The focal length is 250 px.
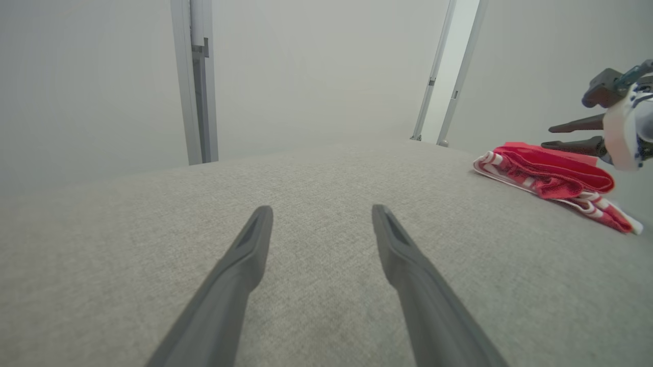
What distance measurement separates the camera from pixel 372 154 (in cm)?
35.8

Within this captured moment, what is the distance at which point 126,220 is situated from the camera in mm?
154

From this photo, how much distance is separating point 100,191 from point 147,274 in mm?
122

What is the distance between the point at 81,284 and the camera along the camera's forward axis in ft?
0.352

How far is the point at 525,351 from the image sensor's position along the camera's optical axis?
10.3cm

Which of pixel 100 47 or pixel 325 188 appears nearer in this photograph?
pixel 325 188

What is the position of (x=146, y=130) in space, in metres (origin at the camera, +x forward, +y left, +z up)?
(0.459, 0.335, 0.120)

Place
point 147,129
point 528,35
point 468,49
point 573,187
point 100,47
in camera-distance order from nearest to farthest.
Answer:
point 573,187, point 100,47, point 147,129, point 528,35, point 468,49

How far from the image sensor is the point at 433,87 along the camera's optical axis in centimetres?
113.0

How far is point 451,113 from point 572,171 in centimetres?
94.8

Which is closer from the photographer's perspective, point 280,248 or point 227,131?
point 280,248

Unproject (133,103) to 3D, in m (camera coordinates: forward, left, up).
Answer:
(0.430, 0.338, 0.160)

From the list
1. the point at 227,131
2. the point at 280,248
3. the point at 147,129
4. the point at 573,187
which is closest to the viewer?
the point at 280,248

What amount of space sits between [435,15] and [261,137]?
33.43 inches

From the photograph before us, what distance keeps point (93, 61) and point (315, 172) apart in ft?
1.351

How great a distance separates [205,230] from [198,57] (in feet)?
1.548

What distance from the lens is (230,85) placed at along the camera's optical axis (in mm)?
544

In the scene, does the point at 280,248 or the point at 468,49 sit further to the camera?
the point at 468,49

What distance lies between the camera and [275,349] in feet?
0.306

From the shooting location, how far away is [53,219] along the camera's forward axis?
14.9 cm

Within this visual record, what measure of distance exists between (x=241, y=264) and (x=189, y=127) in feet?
1.752

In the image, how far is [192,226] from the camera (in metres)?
0.154

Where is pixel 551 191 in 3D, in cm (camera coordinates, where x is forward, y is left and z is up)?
(26.9, -24.9, 0.3)
